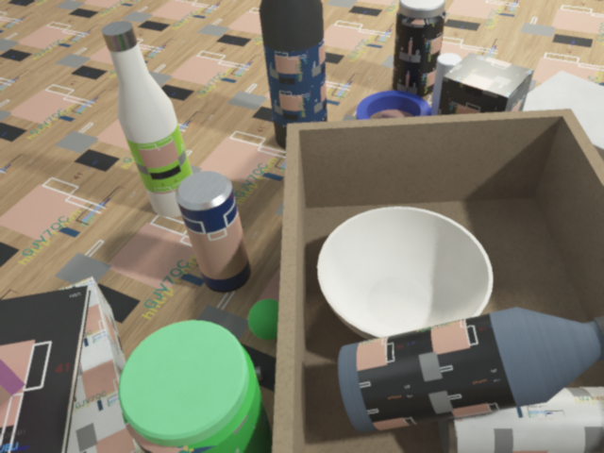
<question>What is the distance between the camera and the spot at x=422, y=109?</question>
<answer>0.729 m.</answer>
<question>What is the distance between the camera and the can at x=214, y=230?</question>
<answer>0.486 m.</answer>
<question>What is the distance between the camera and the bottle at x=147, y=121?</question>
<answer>0.548 m.</answer>
